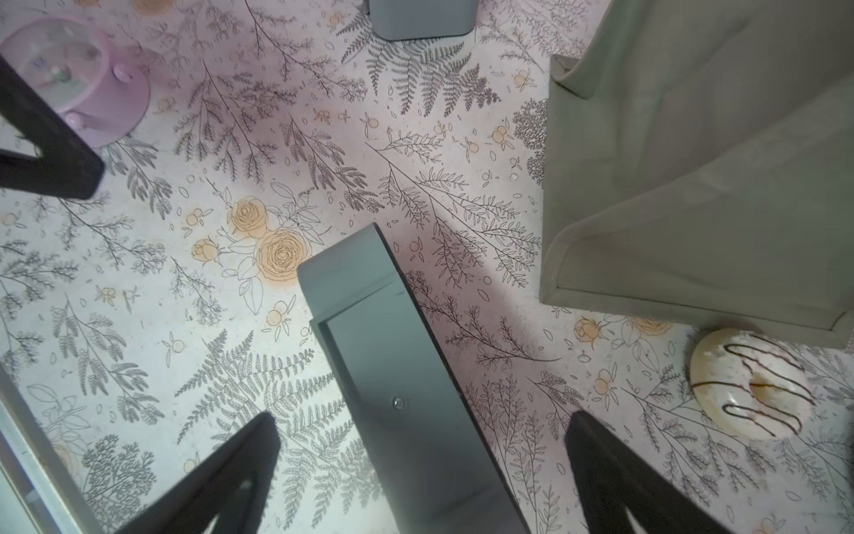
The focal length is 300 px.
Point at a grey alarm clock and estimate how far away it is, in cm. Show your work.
Pixel: (392, 370)
Endpoints: (354, 422), (453, 377)
Apparent size = √((453 - 354)² + (422 - 377)²) = 109 px
Actual size ≈ 4.2 cm
Depth = focal length · actual size / apparent size = 300 · 4.2 / 109 = 11.6 cm
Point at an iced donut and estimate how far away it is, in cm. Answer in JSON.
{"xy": [752, 383], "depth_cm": 21.7}
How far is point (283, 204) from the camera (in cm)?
23.7
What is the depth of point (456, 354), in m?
0.222
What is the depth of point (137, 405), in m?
0.202
